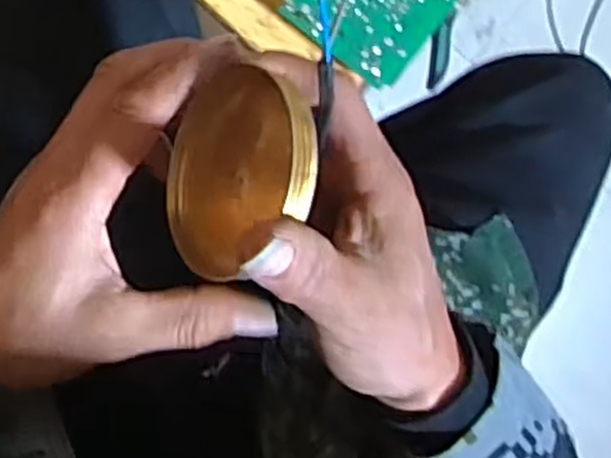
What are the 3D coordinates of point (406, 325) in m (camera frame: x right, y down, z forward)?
(0.037, 0.036, 0.325)

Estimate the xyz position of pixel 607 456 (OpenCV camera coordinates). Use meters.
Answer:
(0.446, 0.335, 1.352)

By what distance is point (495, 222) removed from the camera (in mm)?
626

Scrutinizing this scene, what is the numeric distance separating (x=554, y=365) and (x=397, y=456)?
1035 millimetres

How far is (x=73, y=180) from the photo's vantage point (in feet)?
0.966

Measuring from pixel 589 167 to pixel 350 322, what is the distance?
0.482m

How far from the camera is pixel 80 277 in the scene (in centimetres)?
30.1

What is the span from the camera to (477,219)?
62.1cm

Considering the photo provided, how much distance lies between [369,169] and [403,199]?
18mm

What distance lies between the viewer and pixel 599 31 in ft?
3.229

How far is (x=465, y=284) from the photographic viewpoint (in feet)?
1.929

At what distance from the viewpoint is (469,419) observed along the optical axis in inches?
13.95

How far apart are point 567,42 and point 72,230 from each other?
0.861 metres

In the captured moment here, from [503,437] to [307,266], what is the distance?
0.134 m

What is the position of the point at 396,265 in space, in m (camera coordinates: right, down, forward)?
(0.033, 0.012, 0.316)

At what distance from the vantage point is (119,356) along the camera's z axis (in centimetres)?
30.7

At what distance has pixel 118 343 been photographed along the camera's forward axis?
0.997 feet

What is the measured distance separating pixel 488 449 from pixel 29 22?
38.1 cm
